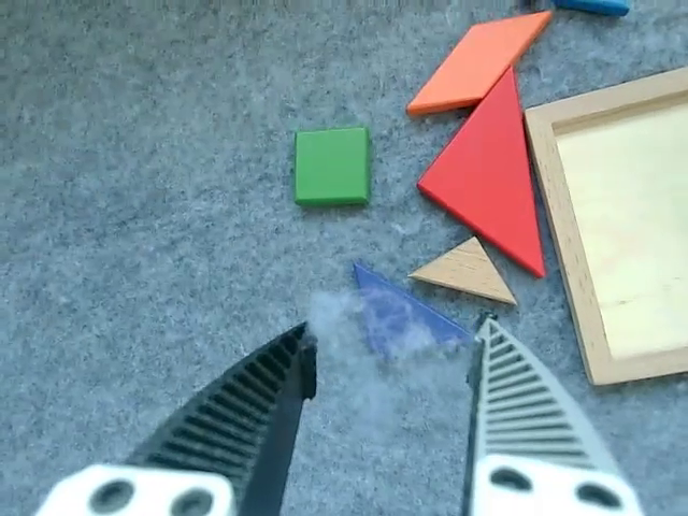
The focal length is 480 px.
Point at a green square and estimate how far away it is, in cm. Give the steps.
Position in the image: (332, 165)
Endpoints: (332, 128), (332, 205)
Apparent span = 205 − 128 = 77 px
True span ≈ 3.6 cm
Depth = focal length × true span / apparent span = 480 × 3.6 / 77 = 22.4 cm
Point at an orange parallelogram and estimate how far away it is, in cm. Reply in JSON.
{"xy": [478, 59], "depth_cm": 21.7}
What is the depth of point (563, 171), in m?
0.205
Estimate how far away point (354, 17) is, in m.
0.239
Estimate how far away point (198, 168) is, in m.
0.248
